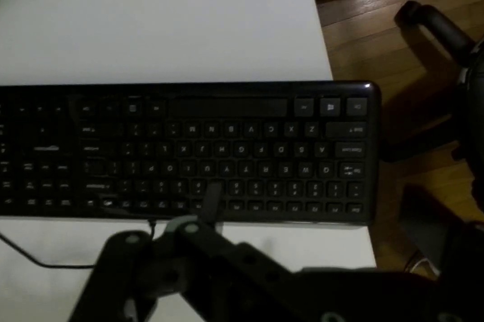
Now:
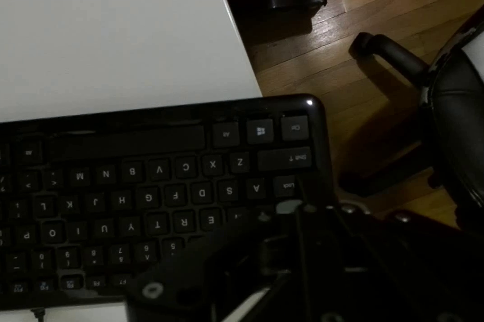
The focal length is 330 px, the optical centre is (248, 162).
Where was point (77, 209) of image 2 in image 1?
[188, 152]
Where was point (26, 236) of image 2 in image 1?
[151, 168]
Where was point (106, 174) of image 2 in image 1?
[211, 129]
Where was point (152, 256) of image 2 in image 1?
[240, 191]
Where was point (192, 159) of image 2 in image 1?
[276, 124]
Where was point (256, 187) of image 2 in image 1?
[321, 149]
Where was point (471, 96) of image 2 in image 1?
out of view
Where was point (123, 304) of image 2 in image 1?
on the gripper
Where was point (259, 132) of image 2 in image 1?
[329, 108]
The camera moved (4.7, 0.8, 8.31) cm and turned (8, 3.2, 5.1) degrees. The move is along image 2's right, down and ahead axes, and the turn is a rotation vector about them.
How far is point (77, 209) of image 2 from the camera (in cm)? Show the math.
Match in image 1: (188, 152)
Lens distortion: small
Corrected for the turn = (188, 152) rotated by (-8, -3.2, -5.1) degrees = (170, 205)
Disparity in x = 170 - 77 = 93 px
Pixels from centre = 170 - 248 = -78 px
Depth = (focal length * move right - pixels from centre * move ahead) / disparity = (330 * 4.7 - (-78) * 8.31) / 93 = (1551 - (-648.18)) / 93 = 2199.18 / 93 = 23.6 cm
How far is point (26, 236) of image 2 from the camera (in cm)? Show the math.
Match in image 1: (151, 168)
Lens distortion: small
Corrected for the turn = (151, 168) rotated by (-8, -3.2, -5.1) degrees = (132, 225)
Disparity in x = 132 - 26 = 106 px
Pixels from centre = 132 - 248 = -116 px
Depth = (focal length * move right - pixels from centre * move ahead) / disparity = (330 * 4.7 - (-116) * 8.31) / 106 = (1551 - (-963.96)) / 106 = 2514.96 / 106 = 23.7 cm
